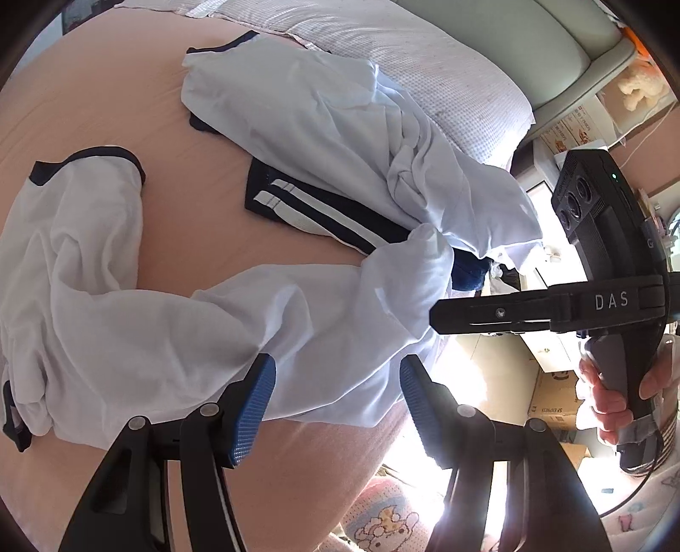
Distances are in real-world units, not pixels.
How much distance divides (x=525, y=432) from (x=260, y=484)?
0.157 meters

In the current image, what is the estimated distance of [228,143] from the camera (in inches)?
7.49

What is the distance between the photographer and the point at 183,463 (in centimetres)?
4.9

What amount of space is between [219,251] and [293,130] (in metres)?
0.107

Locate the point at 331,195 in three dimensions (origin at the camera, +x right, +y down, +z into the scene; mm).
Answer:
(-3, -70, 193)

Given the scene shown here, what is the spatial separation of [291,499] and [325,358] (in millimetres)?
110

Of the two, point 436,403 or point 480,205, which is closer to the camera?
point 436,403

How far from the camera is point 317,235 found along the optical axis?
0.191 metres

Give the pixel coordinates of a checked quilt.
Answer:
[425,63]

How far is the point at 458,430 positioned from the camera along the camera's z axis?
6.3cm

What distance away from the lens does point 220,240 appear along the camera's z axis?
0.558 feet

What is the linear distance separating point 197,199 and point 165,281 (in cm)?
6.6

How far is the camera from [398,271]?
0.483ft

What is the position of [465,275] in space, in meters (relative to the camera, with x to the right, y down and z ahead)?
(0.113, -0.010, 0.208)

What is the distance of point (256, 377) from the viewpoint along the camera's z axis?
9.3 centimetres

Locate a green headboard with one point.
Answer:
(531,33)

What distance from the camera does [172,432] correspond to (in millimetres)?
63

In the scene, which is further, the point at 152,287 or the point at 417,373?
the point at 152,287

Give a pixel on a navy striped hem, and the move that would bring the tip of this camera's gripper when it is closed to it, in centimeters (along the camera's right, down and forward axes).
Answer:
(319,212), offset (-1.1, -9.0, 5.6)

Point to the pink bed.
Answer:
(106, 98)

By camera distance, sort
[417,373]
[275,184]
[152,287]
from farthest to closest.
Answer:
[275,184] > [152,287] > [417,373]
